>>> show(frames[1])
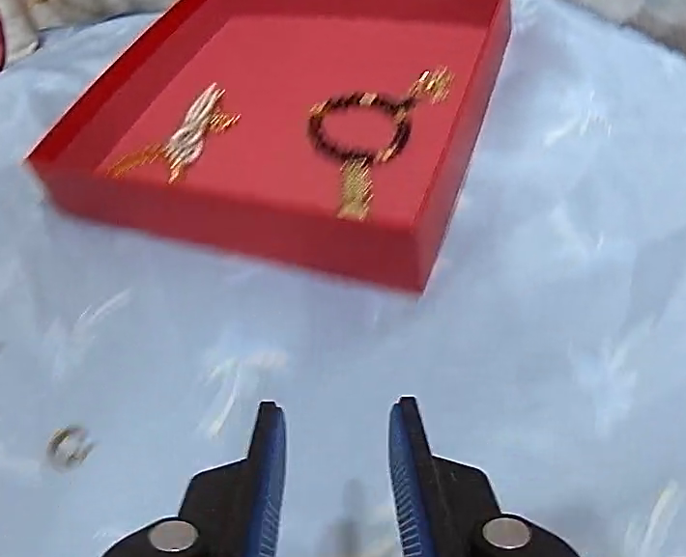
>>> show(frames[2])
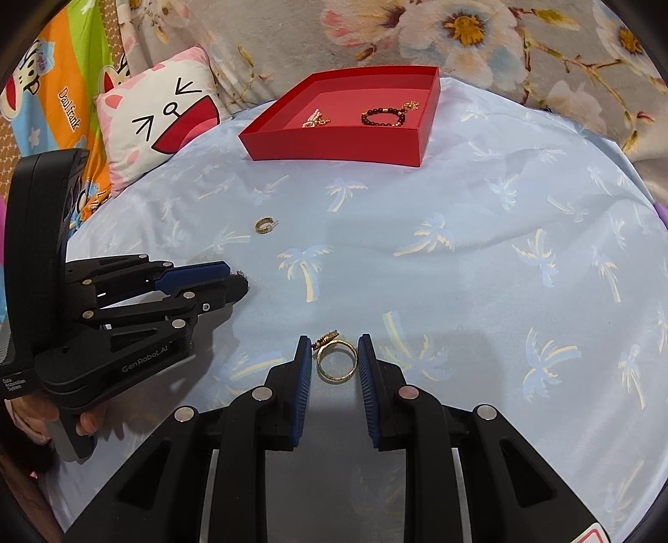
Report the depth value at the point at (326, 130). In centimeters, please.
24.7 cm
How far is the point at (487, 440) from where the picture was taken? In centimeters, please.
5.3 cm
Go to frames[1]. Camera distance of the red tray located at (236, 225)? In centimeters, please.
28.4 cm
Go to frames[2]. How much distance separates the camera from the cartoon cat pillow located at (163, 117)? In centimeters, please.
42.4 cm
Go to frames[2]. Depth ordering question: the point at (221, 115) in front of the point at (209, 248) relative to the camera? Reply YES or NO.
NO
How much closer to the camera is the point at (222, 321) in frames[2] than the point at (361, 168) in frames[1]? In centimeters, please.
16.6 cm
